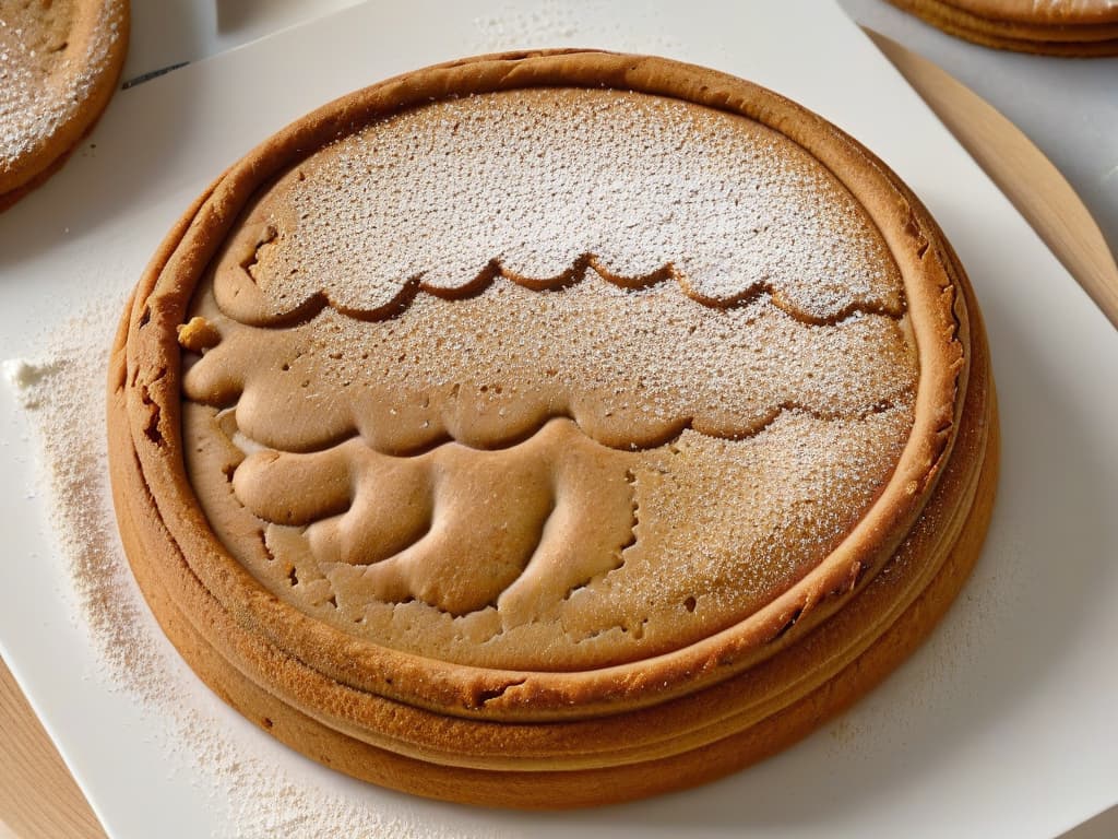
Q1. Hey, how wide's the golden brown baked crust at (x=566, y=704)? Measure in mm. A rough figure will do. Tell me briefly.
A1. 195 millimetres wide.

